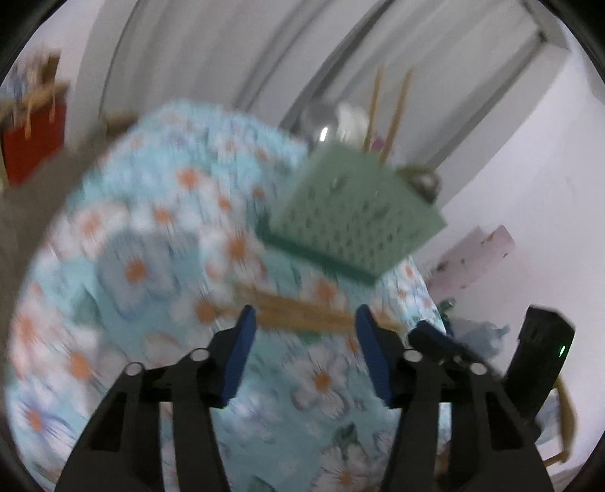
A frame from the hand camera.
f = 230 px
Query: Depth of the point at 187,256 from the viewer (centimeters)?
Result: Estimated at 18.0cm.
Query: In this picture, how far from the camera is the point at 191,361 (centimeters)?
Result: The depth is 7.1cm.
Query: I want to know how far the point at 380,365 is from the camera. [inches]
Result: Estimated at 3.2in.
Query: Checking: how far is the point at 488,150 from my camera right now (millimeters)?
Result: Around 959mm.
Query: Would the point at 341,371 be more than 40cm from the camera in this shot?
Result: No
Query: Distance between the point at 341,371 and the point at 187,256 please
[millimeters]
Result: 176mm
